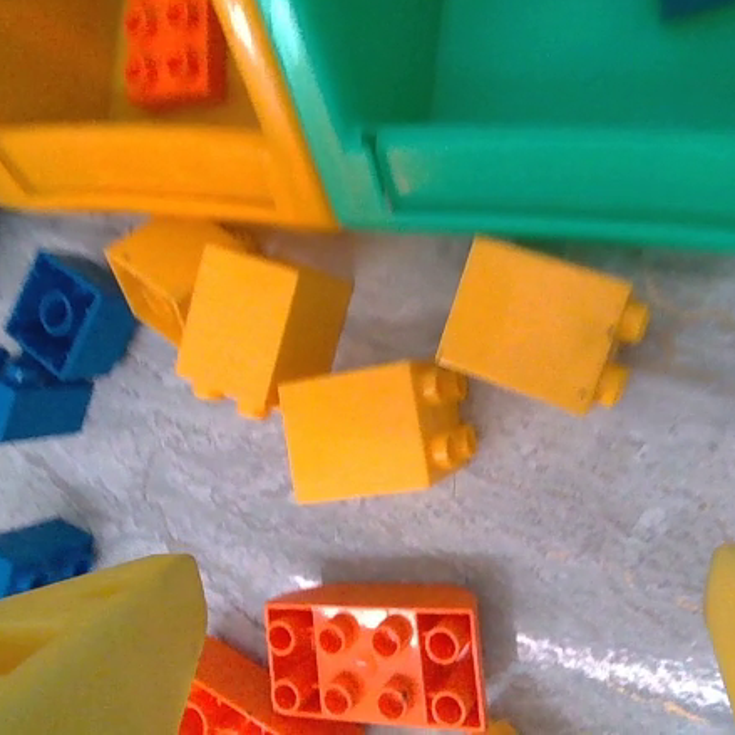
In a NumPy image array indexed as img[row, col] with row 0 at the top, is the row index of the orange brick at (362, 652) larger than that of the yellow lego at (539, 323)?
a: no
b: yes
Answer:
b: yes
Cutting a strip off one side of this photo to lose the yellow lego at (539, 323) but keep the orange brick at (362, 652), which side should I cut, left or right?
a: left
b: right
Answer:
b: right
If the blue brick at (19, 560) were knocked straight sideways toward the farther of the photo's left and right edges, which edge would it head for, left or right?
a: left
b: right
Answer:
b: right
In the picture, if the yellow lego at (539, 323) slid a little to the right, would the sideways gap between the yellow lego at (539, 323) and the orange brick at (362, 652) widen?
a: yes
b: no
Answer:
a: yes
